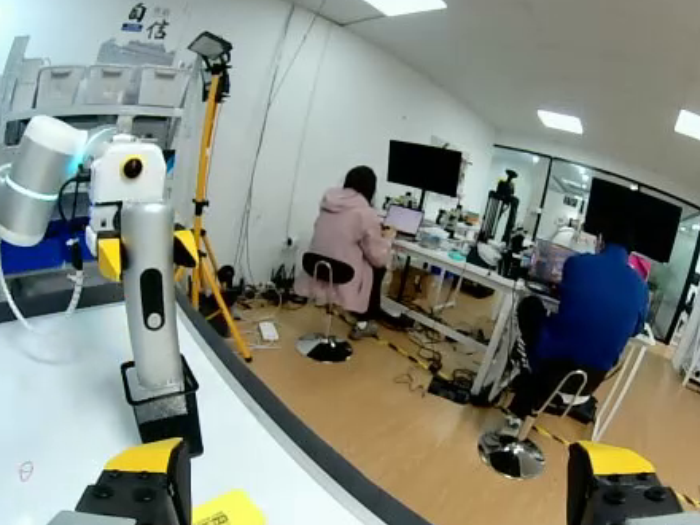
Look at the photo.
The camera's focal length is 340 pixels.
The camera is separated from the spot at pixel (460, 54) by 292.8 centimetres.
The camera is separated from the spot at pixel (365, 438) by 138.9 centimetres.
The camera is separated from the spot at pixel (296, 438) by 37.2 centimetres.
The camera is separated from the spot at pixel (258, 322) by 236.3 centimetres.
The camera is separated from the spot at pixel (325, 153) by 312.2 centimetres.
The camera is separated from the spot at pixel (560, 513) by 92.2 centimetres.
